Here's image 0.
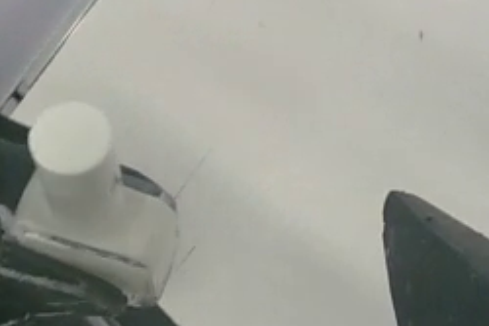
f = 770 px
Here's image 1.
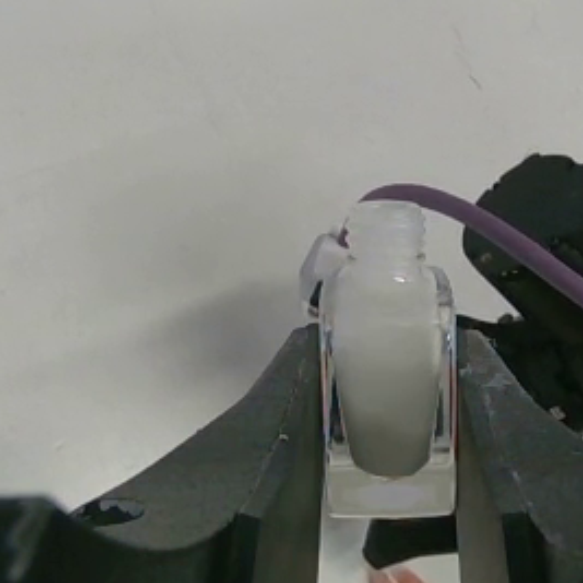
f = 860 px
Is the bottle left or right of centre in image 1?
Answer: Right.
